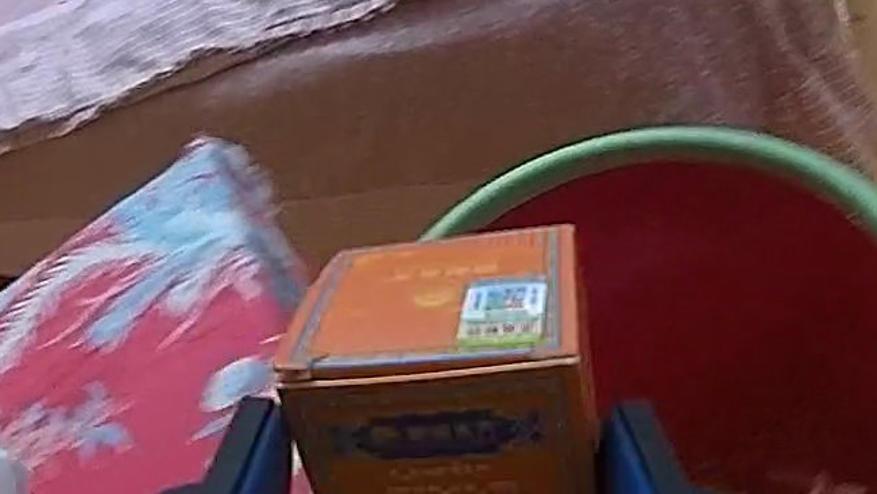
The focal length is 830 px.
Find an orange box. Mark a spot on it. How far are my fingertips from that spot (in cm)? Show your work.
Where the fingertips would meet: pixel (449, 439), depth ≈ 12.9 cm
Orange box: pixel (435, 367), depth ≈ 11.1 cm
Forward = object depth - fingertip depth = 11.1 - 12.9 = -1.8 cm
Right of the fingertips ≈ -0.2 cm
Down from the fingertips ≈ -1.5 cm
Total distance = √(forward² + right² + down²) = √((-1.8)² + (-0.2)² + (-1.5)²) = 2.4 cm
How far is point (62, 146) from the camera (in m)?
1.01
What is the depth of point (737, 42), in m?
0.64
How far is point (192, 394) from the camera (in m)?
0.32
